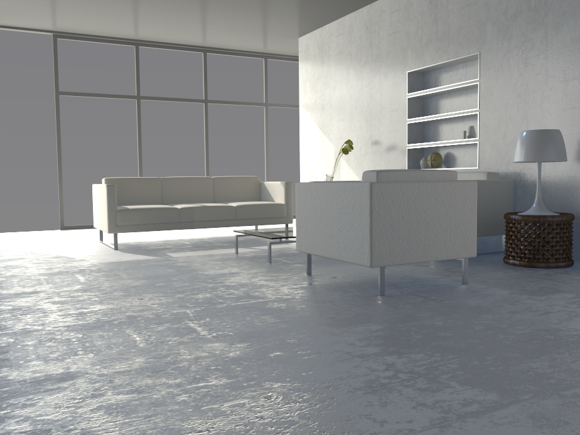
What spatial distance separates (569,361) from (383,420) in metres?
0.82

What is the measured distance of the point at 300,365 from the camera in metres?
1.84

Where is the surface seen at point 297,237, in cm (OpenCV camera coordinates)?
(5, 13, 353)

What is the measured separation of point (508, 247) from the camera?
12.9ft

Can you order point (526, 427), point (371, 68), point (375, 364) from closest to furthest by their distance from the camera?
point (526, 427) → point (375, 364) → point (371, 68)

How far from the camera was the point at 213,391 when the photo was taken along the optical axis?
1620 mm

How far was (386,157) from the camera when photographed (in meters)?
5.91

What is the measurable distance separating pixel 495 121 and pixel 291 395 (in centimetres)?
372

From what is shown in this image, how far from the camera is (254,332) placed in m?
2.23

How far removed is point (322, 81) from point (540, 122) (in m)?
3.24

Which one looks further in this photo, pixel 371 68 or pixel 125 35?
pixel 125 35

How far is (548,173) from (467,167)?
0.81 m

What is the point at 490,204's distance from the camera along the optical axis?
435 centimetres

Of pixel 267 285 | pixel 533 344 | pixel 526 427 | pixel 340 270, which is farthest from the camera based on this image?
pixel 340 270

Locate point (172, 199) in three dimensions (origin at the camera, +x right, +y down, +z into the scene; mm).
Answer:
(-1231, -190, 5802)

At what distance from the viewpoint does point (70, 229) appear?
7.17m

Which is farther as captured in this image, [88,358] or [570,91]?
[570,91]

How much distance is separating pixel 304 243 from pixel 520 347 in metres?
1.64

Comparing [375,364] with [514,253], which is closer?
[375,364]

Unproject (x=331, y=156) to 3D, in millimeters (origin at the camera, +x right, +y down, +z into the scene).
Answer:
(506, -750, 6863)

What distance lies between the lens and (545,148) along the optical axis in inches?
147

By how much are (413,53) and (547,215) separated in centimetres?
243

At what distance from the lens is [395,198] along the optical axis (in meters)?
2.90
